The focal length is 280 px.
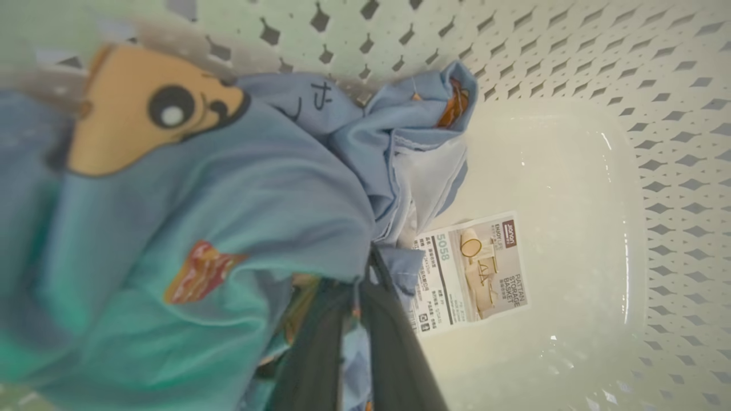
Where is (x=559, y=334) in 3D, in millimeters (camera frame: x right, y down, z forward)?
(111, 77, 154)

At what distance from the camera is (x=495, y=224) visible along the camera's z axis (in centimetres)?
14.8

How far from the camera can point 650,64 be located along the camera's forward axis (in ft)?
0.323

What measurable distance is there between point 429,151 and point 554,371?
14.9cm

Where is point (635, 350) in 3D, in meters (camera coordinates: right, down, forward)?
(0.151, 0.084, 0.146)

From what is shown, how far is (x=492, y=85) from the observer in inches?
4.58

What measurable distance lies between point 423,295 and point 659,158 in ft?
0.441

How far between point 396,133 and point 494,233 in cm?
8.2

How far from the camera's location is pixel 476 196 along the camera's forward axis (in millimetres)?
146

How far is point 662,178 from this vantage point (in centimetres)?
13.1

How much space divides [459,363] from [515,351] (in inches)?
1.28

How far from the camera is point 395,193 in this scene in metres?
0.111

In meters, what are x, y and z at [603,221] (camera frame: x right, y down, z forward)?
(0.131, 0.012, 0.149)

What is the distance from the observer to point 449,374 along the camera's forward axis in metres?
0.155

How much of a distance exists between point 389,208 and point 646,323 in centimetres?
16.3

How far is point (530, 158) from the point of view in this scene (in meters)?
0.145

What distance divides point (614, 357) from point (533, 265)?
7.2cm

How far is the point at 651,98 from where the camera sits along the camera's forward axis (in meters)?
0.114
